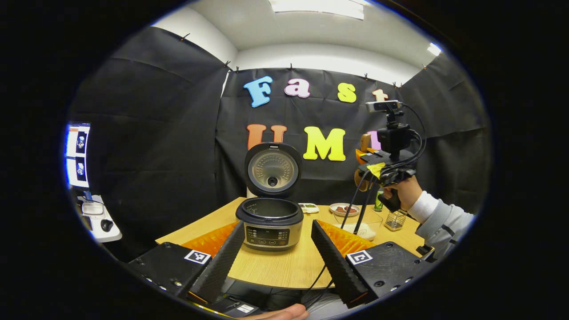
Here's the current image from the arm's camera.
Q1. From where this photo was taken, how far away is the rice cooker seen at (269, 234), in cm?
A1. 37.1 cm

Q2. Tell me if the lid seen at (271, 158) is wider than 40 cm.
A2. nope

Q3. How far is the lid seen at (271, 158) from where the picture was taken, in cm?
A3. 56.0 cm

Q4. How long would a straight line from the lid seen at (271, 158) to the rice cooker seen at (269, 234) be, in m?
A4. 0.324 m

